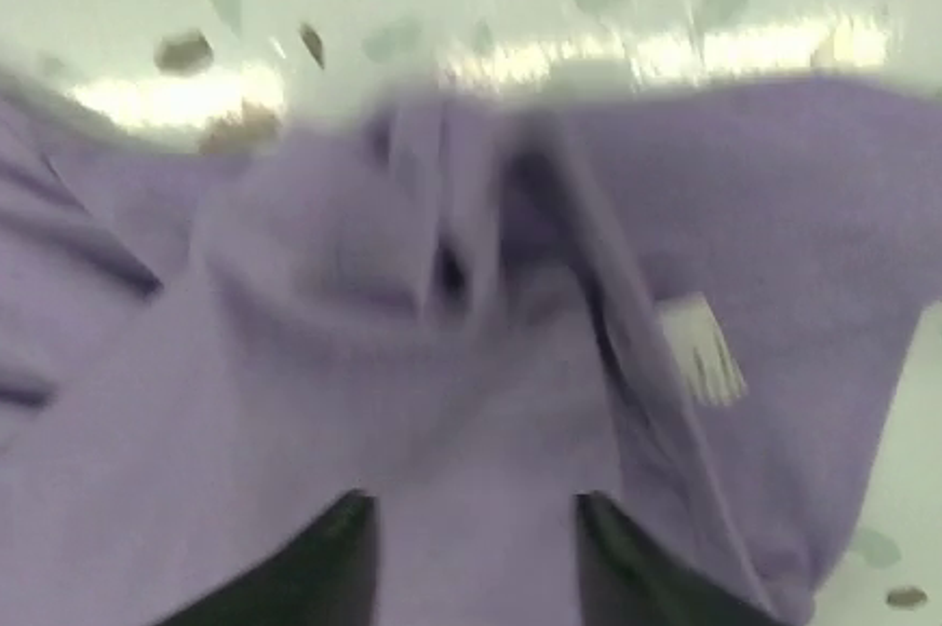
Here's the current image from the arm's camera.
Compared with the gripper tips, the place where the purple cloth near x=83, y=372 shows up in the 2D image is higher.
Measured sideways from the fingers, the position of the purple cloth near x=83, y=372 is 103 mm left.
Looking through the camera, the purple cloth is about 221 mm away.
